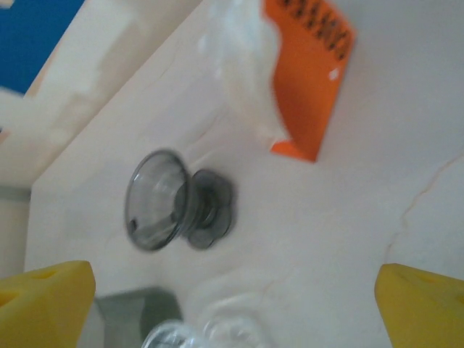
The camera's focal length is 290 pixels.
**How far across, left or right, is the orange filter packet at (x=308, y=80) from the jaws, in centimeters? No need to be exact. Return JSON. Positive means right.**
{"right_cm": 6}

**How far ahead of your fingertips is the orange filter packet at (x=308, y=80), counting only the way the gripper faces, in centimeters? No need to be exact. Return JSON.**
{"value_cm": 18}

